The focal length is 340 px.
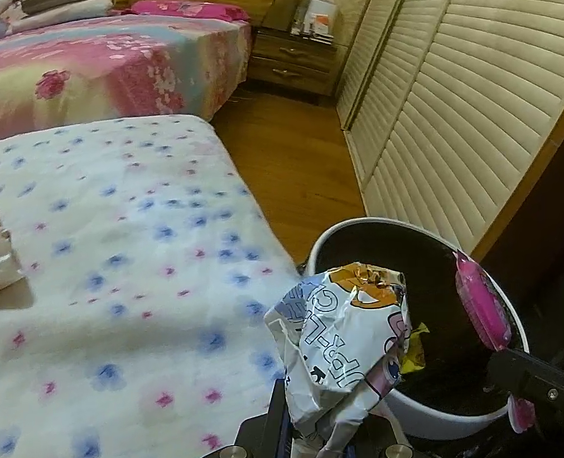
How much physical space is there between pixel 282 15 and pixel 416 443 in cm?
247.9

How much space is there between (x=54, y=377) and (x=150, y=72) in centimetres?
71.2

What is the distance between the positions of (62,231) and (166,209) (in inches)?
2.81

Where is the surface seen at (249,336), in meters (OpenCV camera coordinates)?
(-0.016, 0.051, 0.157)

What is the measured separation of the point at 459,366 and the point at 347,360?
0.274 metres

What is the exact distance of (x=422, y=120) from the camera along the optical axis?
95.9 centimetres

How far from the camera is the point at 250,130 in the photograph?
5.332ft

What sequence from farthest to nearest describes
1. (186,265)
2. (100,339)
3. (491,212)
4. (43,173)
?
(491,212) → (43,173) → (186,265) → (100,339)

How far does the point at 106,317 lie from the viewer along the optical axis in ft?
0.480

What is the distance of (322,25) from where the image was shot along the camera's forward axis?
206.6 centimetres

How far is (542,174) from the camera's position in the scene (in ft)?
1.328

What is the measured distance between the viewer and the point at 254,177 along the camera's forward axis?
4.174 ft

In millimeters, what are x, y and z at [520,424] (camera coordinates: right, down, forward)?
(113, 87, 114)

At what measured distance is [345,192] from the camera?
135.6 cm

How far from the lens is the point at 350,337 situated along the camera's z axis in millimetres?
84

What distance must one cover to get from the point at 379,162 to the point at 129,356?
4.112ft

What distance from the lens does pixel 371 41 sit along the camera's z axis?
1792 millimetres

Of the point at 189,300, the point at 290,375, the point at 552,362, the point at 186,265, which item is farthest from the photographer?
the point at 552,362

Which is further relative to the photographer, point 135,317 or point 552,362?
point 552,362

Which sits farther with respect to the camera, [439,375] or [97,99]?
[97,99]

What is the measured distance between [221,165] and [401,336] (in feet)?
0.739

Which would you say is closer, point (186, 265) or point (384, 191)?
point (186, 265)

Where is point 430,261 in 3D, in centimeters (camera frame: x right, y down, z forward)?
(14.5, 2.8, 31.6)
